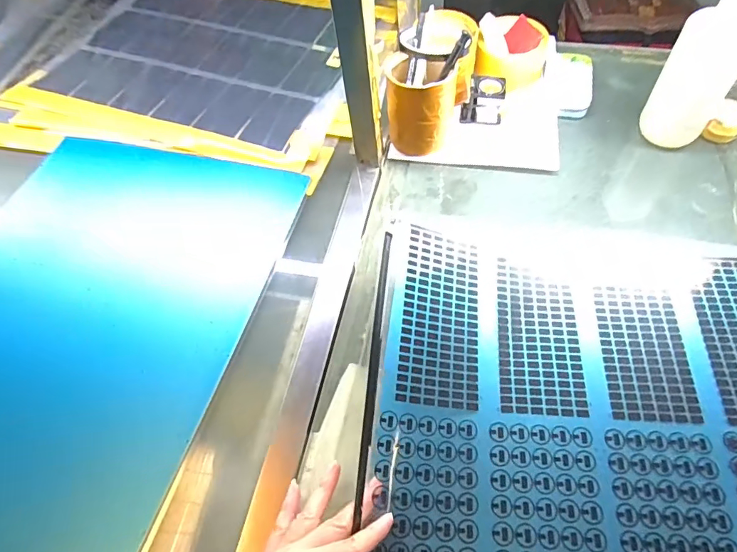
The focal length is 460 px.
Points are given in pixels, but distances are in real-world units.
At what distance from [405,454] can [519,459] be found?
99 millimetres

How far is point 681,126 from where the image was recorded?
1.806 ft

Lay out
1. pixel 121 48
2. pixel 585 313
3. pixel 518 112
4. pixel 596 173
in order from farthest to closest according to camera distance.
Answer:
pixel 121 48 → pixel 518 112 → pixel 596 173 → pixel 585 313

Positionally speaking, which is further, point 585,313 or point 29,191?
point 29,191

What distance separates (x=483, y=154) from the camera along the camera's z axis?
0.592m

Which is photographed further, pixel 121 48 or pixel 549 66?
pixel 121 48

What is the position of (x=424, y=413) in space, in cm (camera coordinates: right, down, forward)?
(5.0, 12.2, 40.7)

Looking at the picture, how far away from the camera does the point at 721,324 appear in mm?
434

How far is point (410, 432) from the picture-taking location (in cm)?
39.7

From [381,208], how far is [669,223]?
1.110 feet

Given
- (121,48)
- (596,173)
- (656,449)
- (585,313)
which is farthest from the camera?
(121,48)

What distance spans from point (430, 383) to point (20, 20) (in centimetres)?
93.1

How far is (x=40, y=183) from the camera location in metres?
0.629

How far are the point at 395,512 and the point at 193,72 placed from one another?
656 mm

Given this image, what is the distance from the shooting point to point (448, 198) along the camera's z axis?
555mm

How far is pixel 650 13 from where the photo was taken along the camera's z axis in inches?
46.68

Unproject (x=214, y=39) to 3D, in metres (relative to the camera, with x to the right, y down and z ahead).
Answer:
(-0.240, -0.374, 0.753)

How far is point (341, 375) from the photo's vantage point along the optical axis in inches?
17.83

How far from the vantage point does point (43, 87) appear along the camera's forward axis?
28.19 inches

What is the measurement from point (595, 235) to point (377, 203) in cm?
25.7

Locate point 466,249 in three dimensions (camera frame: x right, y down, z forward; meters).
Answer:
(0.105, -0.028, 0.484)

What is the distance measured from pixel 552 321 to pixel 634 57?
0.497 meters
